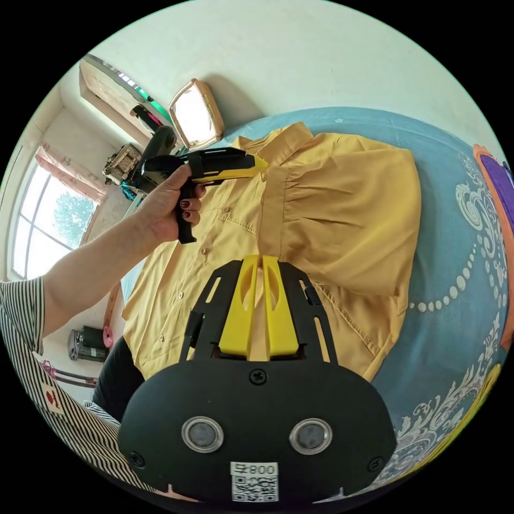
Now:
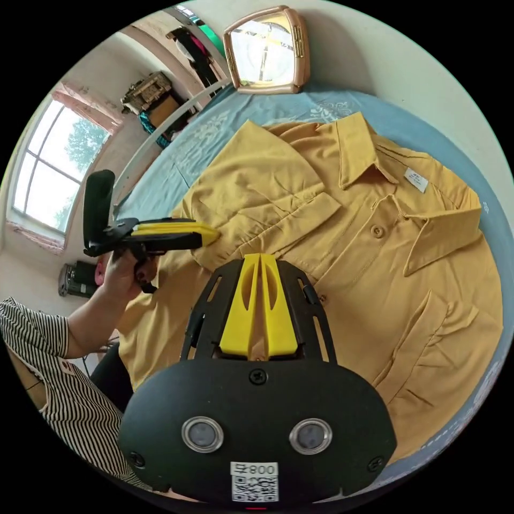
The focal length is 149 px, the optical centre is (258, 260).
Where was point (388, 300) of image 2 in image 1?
[256, 193]
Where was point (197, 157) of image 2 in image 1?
hidden
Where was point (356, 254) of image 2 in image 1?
[237, 188]
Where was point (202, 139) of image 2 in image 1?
hidden
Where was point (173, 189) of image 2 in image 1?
hidden
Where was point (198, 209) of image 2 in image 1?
hidden
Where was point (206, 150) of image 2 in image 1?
hidden
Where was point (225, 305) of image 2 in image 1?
on the gripper
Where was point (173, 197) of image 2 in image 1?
hidden
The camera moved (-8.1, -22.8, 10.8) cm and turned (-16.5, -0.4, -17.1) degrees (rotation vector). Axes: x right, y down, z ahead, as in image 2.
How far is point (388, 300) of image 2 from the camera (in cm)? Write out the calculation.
In image 1: (256, 193)
Lens distortion: too large to triangulate
Estimated depth ~ 10.9 cm
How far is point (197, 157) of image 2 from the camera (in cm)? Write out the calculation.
In image 1: hidden, so can't triangulate
Estimated depth ~ 30.3 cm
